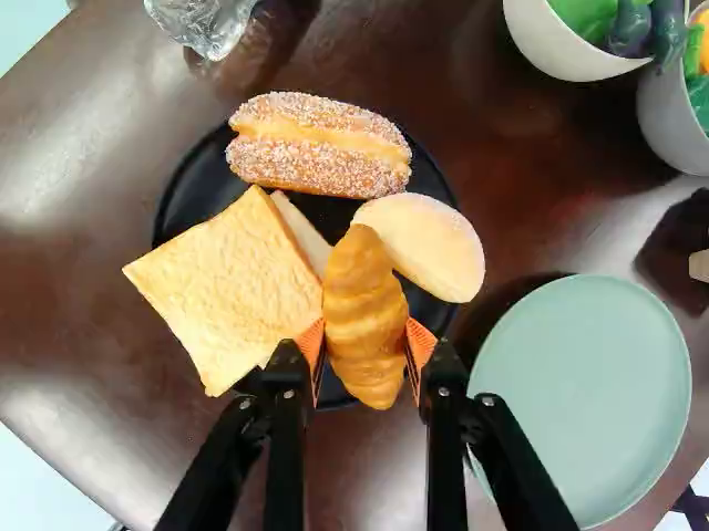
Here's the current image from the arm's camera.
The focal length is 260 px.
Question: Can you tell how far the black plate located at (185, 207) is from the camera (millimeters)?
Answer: 211 millimeters

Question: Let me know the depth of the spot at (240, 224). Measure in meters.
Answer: 0.189 meters

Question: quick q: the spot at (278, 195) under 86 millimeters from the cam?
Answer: no

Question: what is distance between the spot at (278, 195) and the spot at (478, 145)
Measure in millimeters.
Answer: 193 millimeters

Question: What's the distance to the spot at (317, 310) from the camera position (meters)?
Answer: 0.198 meters

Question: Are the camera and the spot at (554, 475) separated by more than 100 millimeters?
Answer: yes

